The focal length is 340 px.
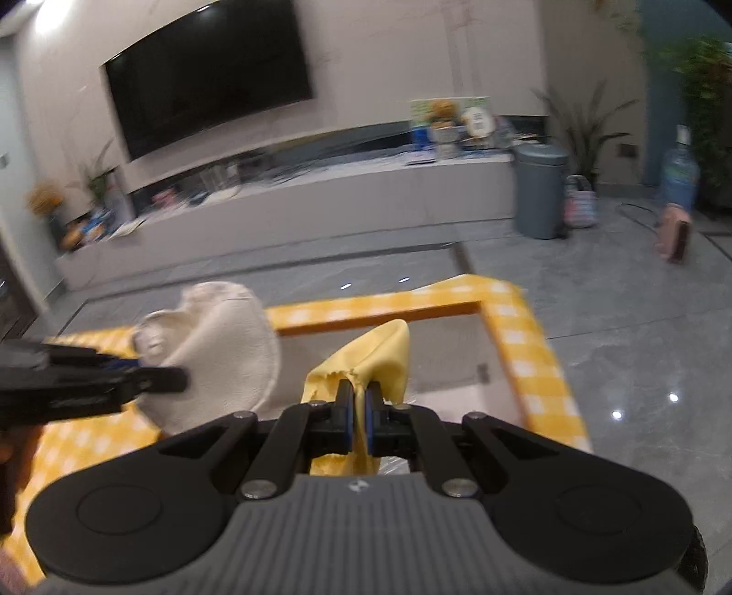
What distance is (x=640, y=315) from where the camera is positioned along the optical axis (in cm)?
90.8

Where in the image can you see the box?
[379, 321]

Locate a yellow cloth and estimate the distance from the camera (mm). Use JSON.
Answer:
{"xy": [371, 356], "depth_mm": 140}

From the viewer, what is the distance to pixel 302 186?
1550 millimetres

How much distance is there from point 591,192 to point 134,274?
107.14 inches

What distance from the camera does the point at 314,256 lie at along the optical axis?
160.6 centimetres

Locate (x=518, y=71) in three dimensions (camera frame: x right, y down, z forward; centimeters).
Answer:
(80.2, -121.0, 130.4)

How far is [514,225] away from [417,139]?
0.648 m

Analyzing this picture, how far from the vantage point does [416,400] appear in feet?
1.235

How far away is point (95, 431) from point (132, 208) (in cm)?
205.4

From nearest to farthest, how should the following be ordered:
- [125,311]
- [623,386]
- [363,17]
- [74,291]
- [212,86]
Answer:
[623,386] → [363,17] → [212,86] → [125,311] → [74,291]

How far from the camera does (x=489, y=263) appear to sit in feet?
4.283

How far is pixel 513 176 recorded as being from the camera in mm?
1432

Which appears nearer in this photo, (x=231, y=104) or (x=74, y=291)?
(x=231, y=104)

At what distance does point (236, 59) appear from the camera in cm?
127.3

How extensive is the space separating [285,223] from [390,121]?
757 mm

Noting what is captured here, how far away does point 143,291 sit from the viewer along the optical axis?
1725 mm

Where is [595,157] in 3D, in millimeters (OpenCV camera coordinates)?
(1204, -777, 1335)

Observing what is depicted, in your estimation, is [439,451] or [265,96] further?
[265,96]
